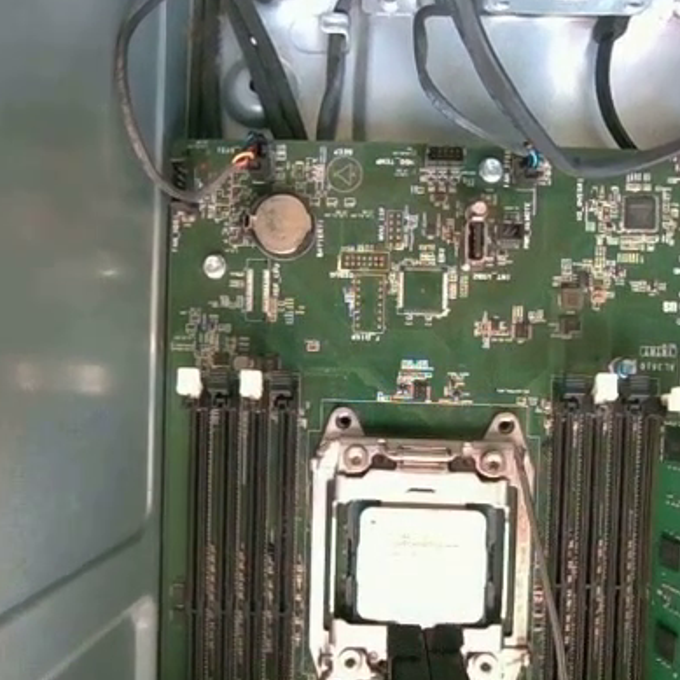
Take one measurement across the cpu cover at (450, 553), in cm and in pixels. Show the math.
Actual size ~ 8.0 cm
Edges: (310, 553), (541, 553)
Size in the image = 541 - 310 = 231 px
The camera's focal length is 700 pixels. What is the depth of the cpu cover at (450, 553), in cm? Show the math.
Distance = focal length * actual size / size in the image = 700 * 8.0 / 231 = 24.2 cm
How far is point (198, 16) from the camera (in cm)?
25.2
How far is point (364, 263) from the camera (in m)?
0.239
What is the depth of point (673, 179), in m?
0.237
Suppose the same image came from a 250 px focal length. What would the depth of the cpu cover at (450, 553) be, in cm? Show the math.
Distance = focal length * actual size / size in the image = 250 * 8.0 / 231 = 8.7 cm
